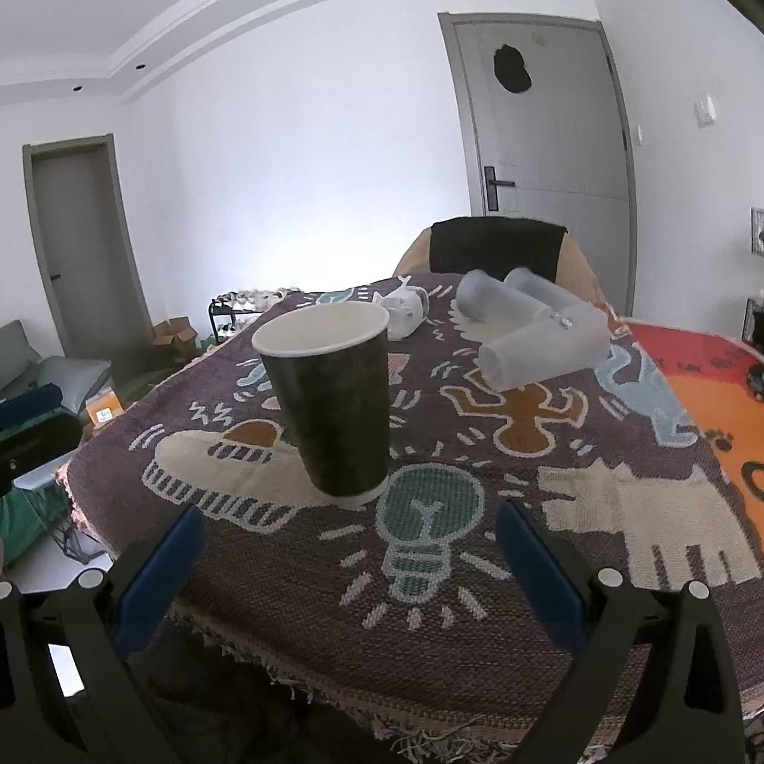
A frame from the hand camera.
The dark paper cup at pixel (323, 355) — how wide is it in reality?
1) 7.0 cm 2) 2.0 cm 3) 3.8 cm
1)
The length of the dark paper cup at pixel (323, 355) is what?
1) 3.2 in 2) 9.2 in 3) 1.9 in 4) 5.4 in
4)
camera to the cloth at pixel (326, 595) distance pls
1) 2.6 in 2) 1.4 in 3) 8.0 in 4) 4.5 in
3)
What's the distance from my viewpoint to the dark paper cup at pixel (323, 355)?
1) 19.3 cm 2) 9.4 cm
1)
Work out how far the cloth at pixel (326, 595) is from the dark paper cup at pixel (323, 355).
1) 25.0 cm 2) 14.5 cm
2)
